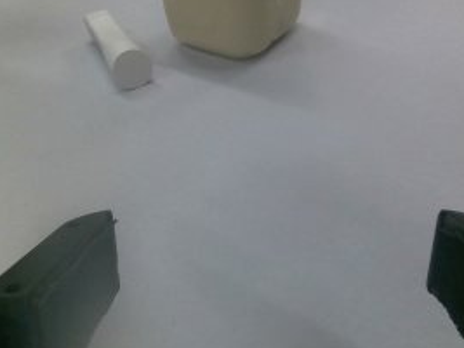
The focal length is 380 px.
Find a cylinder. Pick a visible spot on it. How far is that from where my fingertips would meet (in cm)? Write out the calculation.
Where the fingertips would meet: pixel (269, 225), depth ≈ 11.2 cm
Cylinder: pixel (117, 49), depth ≈ 24.1 cm
Forward = object depth - fingertip depth = 24.1 - 11.2 = 12.9 cm
Right of the fingertips ≈ -8.7 cm
Down from the fingertips ≈ -10.4 cm
Total distance = sqrt(forward^2 + right^2 + down^2) = sqrt(12.9^2 + (-8.7)^2 + (-10.4)^2) = 18.7 cm
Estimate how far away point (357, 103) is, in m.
0.226
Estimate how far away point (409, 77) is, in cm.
23.9
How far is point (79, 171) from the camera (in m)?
0.208
